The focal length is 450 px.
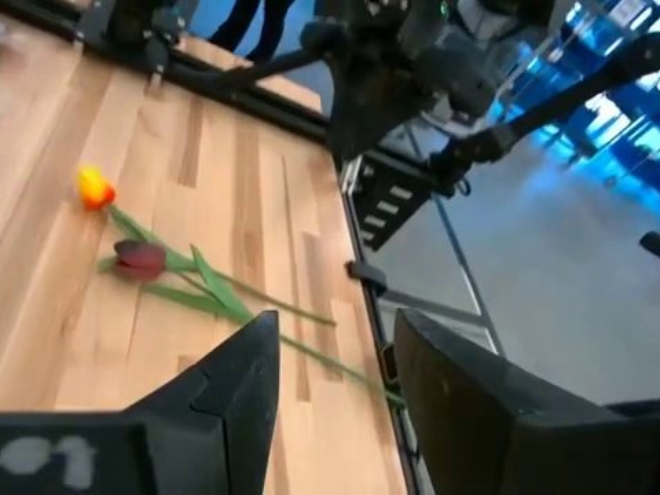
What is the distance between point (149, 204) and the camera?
19.05 inches

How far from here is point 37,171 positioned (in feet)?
1.412

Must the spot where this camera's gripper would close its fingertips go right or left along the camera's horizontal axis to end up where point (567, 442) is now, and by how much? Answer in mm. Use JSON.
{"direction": "right", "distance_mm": 23}

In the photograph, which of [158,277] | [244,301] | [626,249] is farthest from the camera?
[626,249]

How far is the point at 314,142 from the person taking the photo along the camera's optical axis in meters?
0.779

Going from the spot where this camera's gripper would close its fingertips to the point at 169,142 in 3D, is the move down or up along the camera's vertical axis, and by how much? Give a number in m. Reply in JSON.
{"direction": "up", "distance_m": 0.158}

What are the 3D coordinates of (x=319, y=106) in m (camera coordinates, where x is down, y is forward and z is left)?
(-0.272, 0.862, 0.021)

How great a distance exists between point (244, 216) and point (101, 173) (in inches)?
6.75

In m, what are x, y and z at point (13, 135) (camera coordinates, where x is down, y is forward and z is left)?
(-0.117, 0.442, 0.332)

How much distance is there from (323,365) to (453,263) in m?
2.186

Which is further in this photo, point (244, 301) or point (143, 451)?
point (244, 301)

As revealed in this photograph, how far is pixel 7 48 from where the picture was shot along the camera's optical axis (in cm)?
51.7

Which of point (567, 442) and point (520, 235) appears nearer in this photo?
point (567, 442)

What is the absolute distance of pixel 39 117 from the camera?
0.476 meters

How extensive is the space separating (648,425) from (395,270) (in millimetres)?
2179

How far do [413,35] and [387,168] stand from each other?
509mm

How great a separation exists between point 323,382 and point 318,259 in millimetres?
175

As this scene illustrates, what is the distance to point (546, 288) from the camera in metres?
2.952

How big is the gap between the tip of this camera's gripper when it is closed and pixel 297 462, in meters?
0.328

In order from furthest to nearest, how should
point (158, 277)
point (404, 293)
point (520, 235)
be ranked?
point (520, 235), point (404, 293), point (158, 277)

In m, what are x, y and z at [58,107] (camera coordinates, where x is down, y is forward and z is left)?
(-0.164, 0.500, 0.319)

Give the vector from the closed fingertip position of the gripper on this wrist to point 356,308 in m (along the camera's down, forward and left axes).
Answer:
(0.057, 0.452, -0.030)

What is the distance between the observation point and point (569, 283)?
3.190 m

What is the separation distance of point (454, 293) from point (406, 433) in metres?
1.954

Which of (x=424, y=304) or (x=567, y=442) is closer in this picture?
(x=567, y=442)

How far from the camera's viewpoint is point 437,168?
889 millimetres

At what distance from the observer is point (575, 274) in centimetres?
335.0
